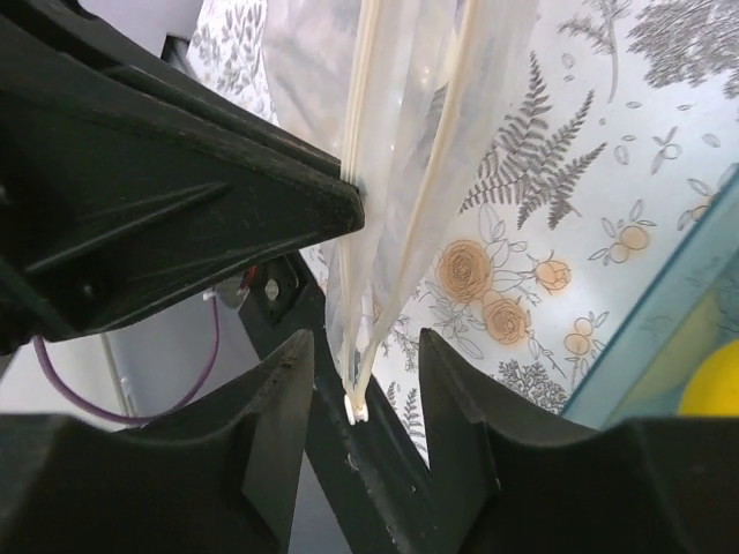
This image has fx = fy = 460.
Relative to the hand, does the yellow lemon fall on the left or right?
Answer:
Right
